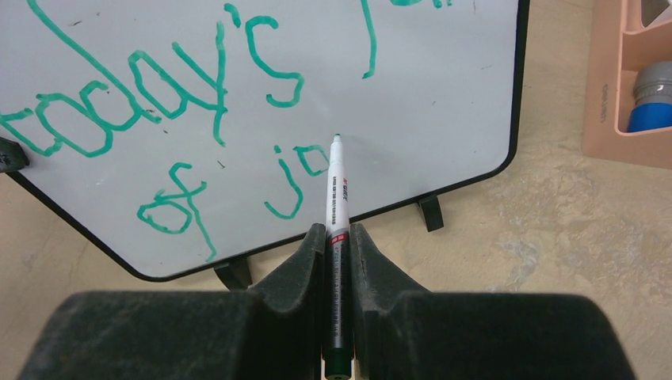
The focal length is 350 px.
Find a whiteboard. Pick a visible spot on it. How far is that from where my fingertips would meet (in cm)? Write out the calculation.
Where the fingertips would meet: at (338, 230), depth ≈ 15.0 cm
Whiteboard: at (178, 102), depth ≈ 18.0 cm
Forward = object depth - fingertip depth = 18.0 - 15.0 = 3.0 cm
Right of the fingertips ≈ -8.5 cm
Down from the fingertips ≈ -6.4 cm
Total distance = sqrt(forward^2 + right^2 + down^2) = sqrt(3.0^2 + (-8.5)^2 + (-6.4)^2) = 11.1 cm
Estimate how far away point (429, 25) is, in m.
0.174
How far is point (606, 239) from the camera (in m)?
0.257
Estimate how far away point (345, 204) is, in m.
0.156
